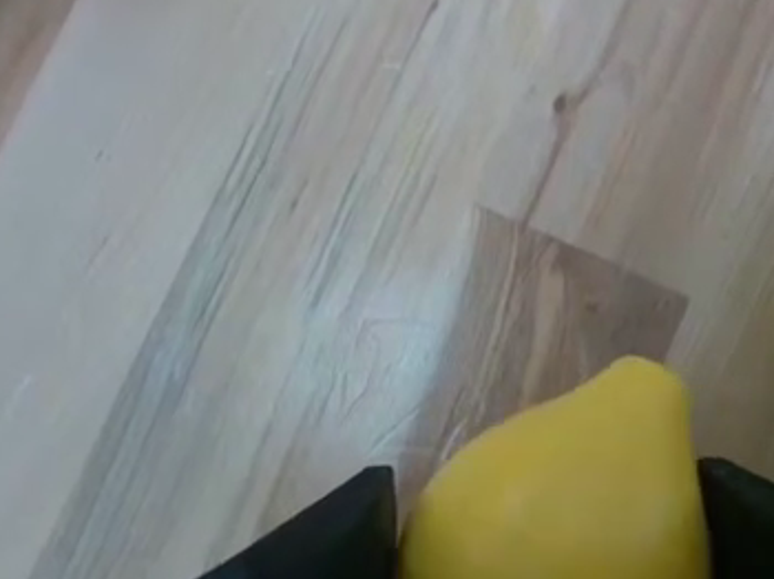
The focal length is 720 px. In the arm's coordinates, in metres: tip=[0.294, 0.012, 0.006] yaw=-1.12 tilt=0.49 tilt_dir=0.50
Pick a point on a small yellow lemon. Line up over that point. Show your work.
Small yellow lemon: at (556, 562)
Going straight down, the gripper lands at: (541, 495)
Offset right in the image ≈ 0.001 m
Offset up in the image ≈ -0.008 m
Image right, in the arm's axes = (cos(yaw), sin(yaw)) = (cos(-1.12), sin(-1.12)) = (0.436, -0.900)
Image up, in the arm's axes = (-sin(yaw), cos(yaw)) = (0.900, 0.436)
Move = offset right * image right + offset up * image up = 0.001 * (0.436, -0.900) + (-0.008) * (0.900, 0.436) = (-0.007, -0.004) m
Goal = tip + move = (0.294, 0.012) + (-0.007, -0.004) = (0.287, 0.008) m
Length of the move = sqrt((-0.007)^2 + (-0.004)^2) = 0.008 m
Lined up already (within 0.02 m)? 0.008 < 0.02, so yes
